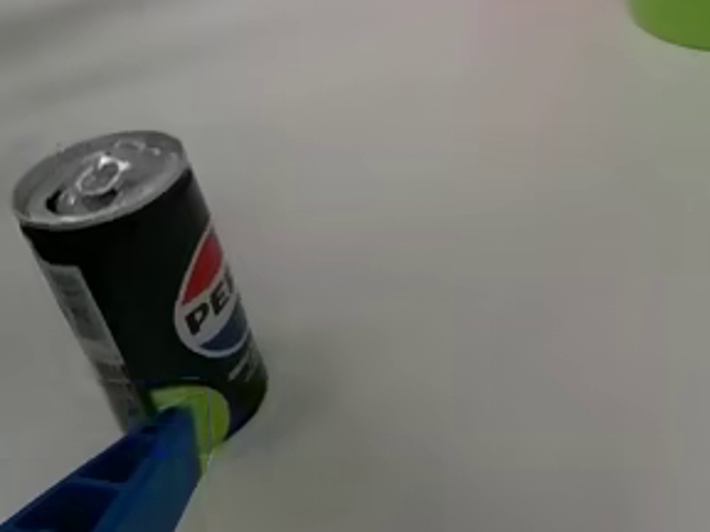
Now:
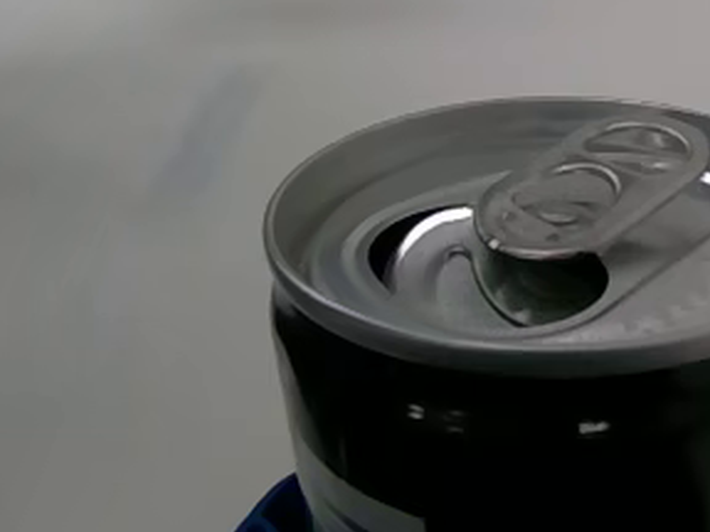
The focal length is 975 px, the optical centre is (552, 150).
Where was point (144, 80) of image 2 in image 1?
out of view
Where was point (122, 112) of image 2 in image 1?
out of view
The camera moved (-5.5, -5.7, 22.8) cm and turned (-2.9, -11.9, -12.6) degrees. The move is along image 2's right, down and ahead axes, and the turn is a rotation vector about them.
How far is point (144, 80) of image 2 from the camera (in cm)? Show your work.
Same point in image 1: out of view, so can't triangulate
Depth ≈ 35.8 cm
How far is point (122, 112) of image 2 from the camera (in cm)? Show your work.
Same point in image 1: out of view, so can't triangulate
Depth ≈ 33.9 cm
